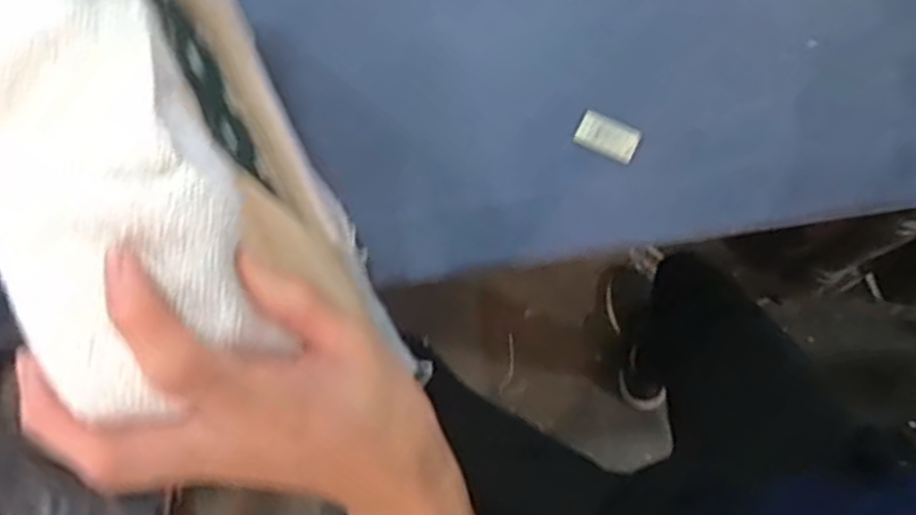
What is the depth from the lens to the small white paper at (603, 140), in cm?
73.6
